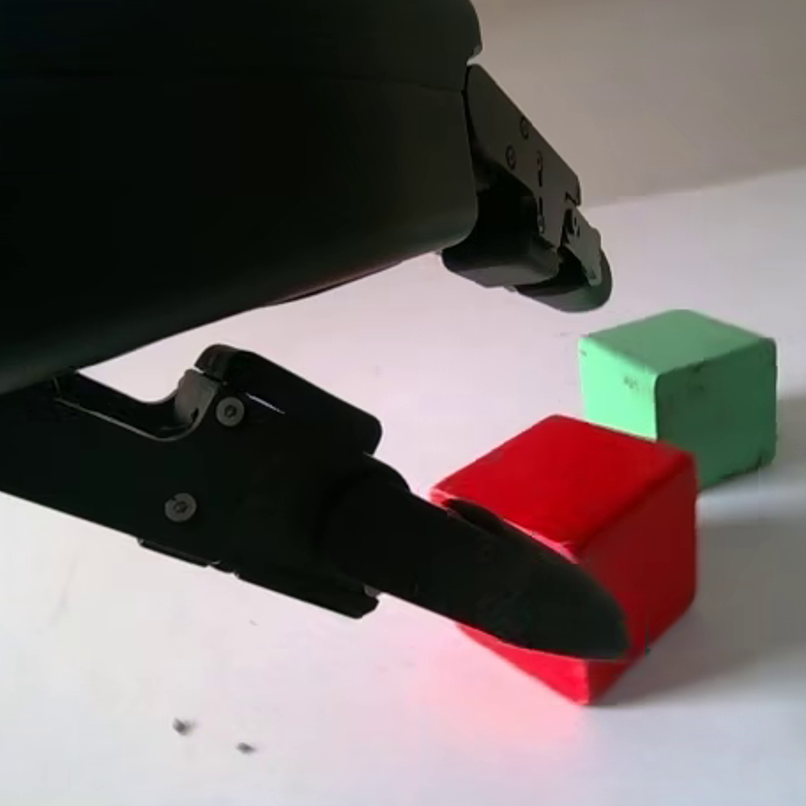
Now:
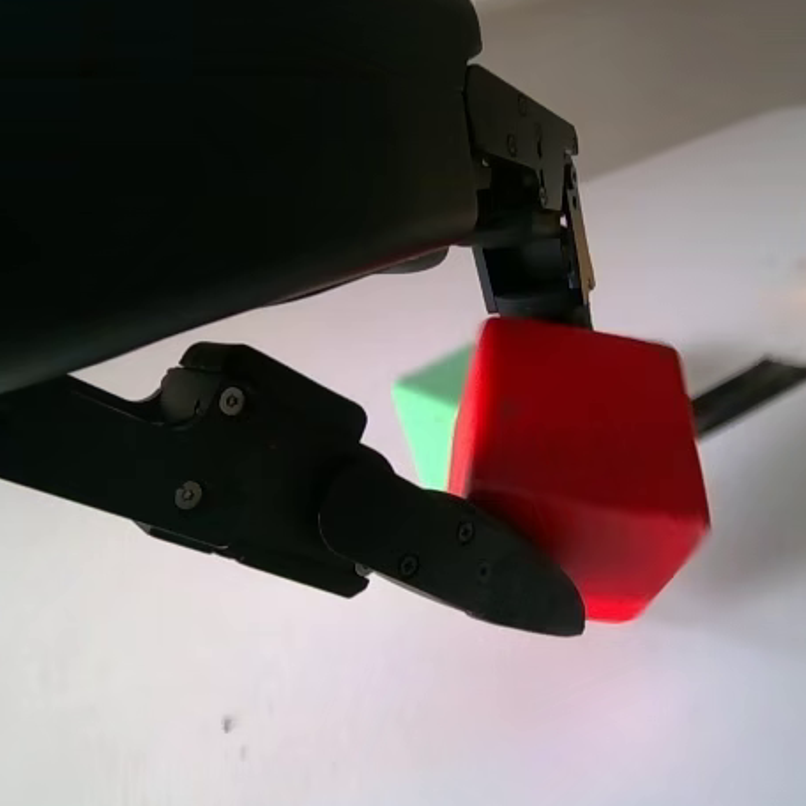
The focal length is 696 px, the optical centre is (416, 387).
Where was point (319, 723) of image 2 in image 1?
[399, 627]
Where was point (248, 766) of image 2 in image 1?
[333, 639]
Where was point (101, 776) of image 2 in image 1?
[228, 605]
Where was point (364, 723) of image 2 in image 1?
[435, 641]
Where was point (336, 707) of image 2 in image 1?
[418, 620]
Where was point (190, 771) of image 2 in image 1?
[290, 626]
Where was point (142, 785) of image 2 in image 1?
[254, 623]
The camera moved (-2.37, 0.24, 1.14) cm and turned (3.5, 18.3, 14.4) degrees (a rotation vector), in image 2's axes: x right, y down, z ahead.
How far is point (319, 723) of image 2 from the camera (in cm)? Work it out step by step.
In image 1: (399, 627)
Lens distortion: small
With the camera's turn undone = (399, 627) rotated by (-3.5, -18.3, -14.4) degrees = (239, 714)
Shift in x = 239 - 319 = -80 px
Pixels from centre = 239 - 416 = -177 px
Depth = (focal length · move right - pixels from centre · move ahead) / shift = (696 · (-2.37) - (-177) · 1.14) / (-80) = (-1649.52 - (-201.78)) / (-80) = -1447.74 / (-80) = 18.1 cm
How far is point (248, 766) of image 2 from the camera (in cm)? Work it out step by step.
In image 1: (333, 639)
Lens distortion: small
With the camera's turn undone = (333, 639) rotated by (-3.5, -18.3, -14.4) degrees = (169, 755)
Shift in x = 169 - 248 = -79 px
Pixels from centre = 169 - 416 = -247 px
Depth = (focal length · move right - pixels from centre · move ahead) / shift = (696 · (-2.37) - (-247) · 1.14) / (-79) = (-1649.52 - (-281.58)) / (-79) = -1367.94 / (-79) = 17.3 cm
